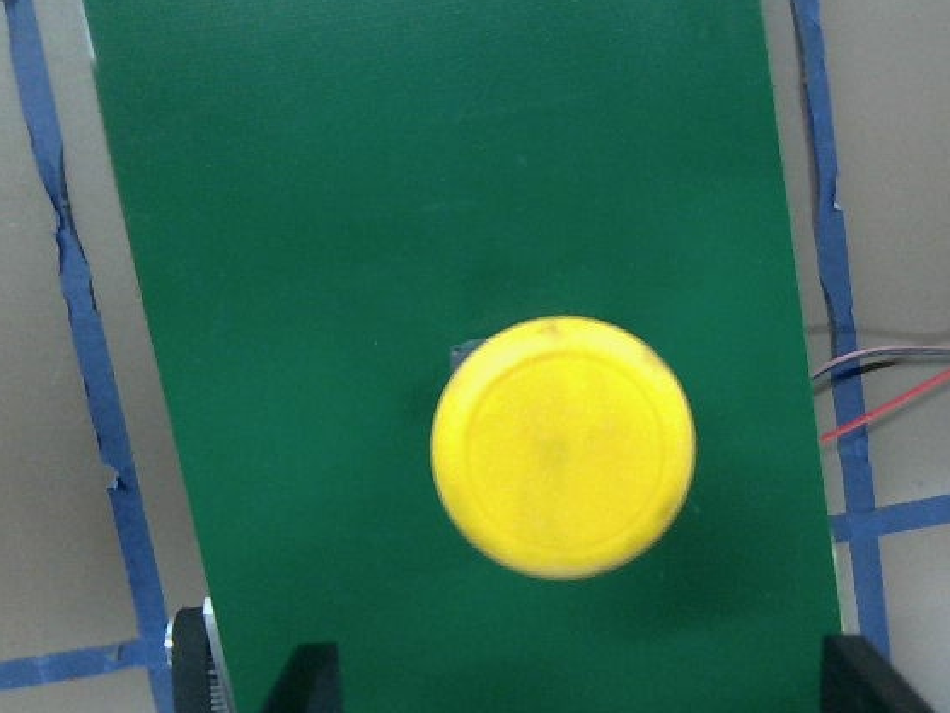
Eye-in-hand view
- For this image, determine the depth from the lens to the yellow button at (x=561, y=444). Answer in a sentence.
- Along the camera's viewing axis, the yellow button at (x=561, y=444) is 14.6 centimeters out.
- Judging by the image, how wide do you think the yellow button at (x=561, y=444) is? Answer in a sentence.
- The breadth of the yellow button at (x=561, y=444) is about 5.0 centimeters.
